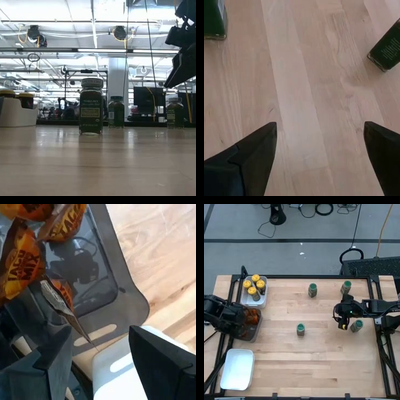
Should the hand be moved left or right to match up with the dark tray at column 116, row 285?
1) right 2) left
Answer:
1
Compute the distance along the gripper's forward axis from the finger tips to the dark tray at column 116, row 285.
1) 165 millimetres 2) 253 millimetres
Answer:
1
